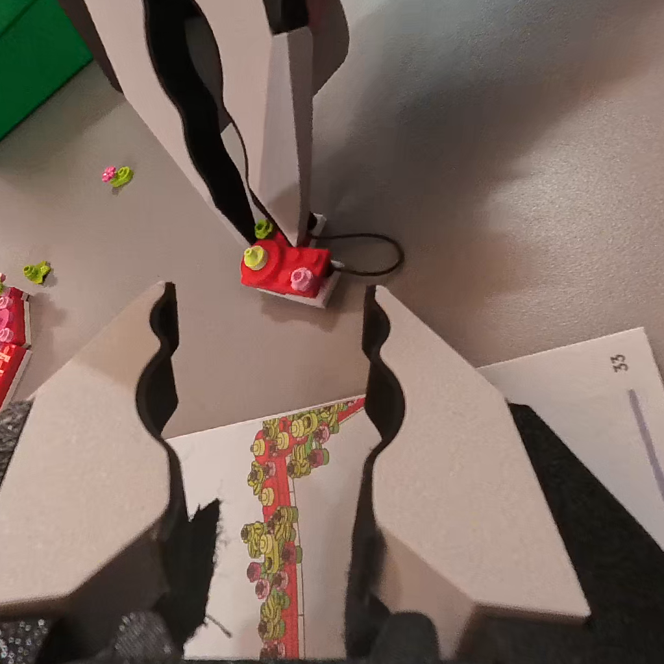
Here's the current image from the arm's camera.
Between the instruction booklet at (558, 393) and pixel (393, 512), what's the distance (cm)? Somewhere around 7.2 cm.
depth from camera for the instruction booklet at (558, 393)
Give it in cm. 13.0 cm from the camera.
Pixel (29, 79): less than 67 cm from camera? yes
From where the camera stands, is pixel (208, 653) or pixel (393, 512) closer? I'd say pixel (393, 512).
how much farther is pixel (22, 98) compared to pixel (648, 5)
Give it in cm. 21.7 cm behind.
How far back from the lens is pixel (366, 491) (cm)? Roughly 7.7 cm from the viewpoint.
